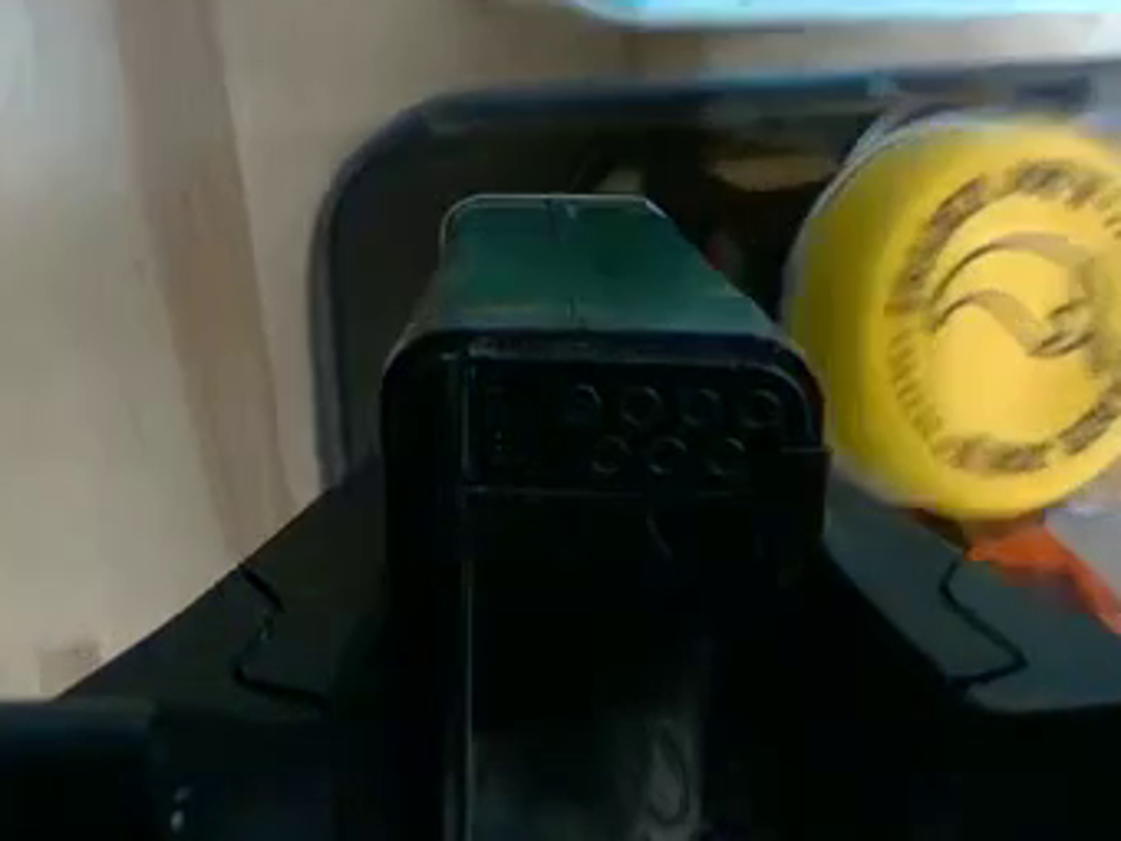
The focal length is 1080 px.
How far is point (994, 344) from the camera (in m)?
0.130
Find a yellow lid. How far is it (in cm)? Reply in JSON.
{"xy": [984, 314], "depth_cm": 12.9}
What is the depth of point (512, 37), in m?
0.221
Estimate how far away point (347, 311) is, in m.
0.218
